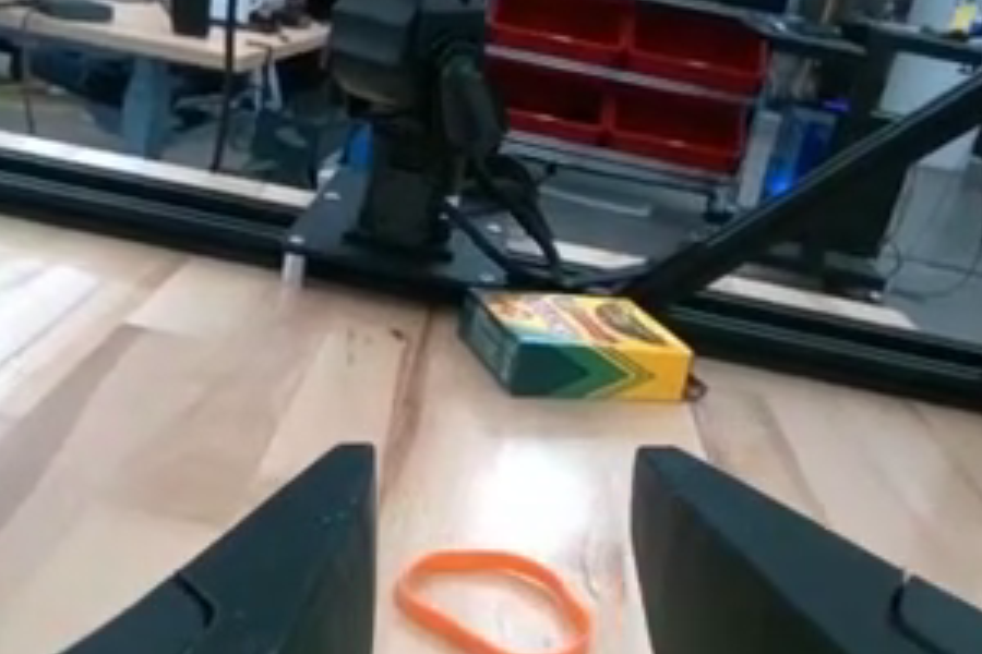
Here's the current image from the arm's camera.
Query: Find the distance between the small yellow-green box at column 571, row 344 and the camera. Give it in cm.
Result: 51 cm
